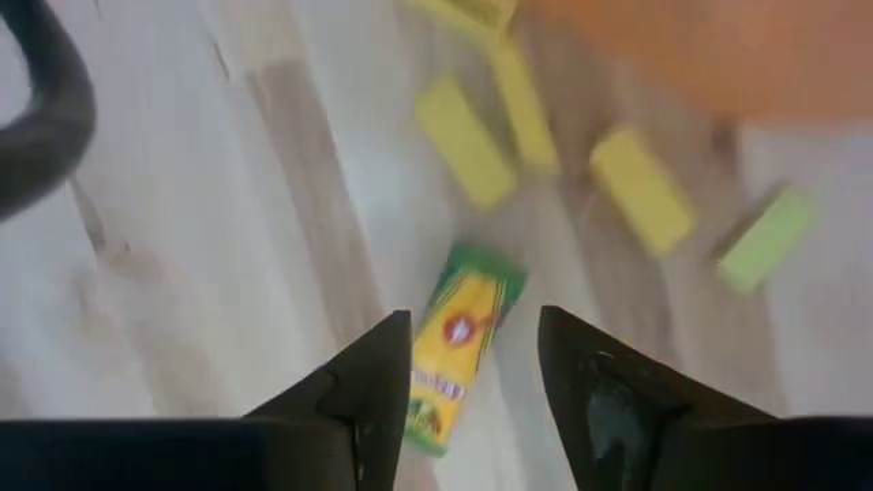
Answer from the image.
Operator: How much farther forward along the gripper's axis is the yellow-and-green packet at column 457, row 340 than the fingertips? Don't use digits.
Robot: Seventy-two millimetres.
Operator: What horizontal-and-vertical displacement aligns the gripper with the yellow-and-green packet at column 457, row 340? Don't use digits.
Robot: Two millimetres to the left; forty-eight millimetres down.
